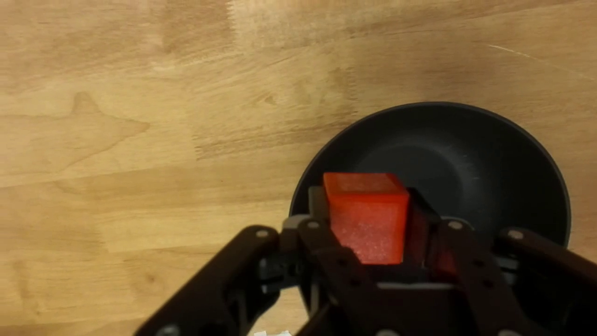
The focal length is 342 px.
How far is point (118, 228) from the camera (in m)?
0.319
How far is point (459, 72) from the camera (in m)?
0.244
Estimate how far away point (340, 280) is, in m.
0.089
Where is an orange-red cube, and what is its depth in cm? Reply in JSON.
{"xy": [367, 229], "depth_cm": 15.2}
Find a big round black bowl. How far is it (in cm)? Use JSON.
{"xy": [512, 182], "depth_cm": 23.0}
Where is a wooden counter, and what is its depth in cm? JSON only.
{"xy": [141, 209], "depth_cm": 31.0}
